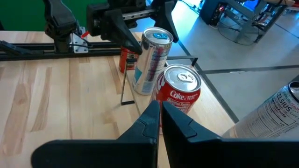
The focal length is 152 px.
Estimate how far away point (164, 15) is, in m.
0.294
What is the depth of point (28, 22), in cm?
133.6
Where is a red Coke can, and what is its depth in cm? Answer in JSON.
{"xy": [181, 88], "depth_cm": 19.8}
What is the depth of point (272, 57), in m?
2.784
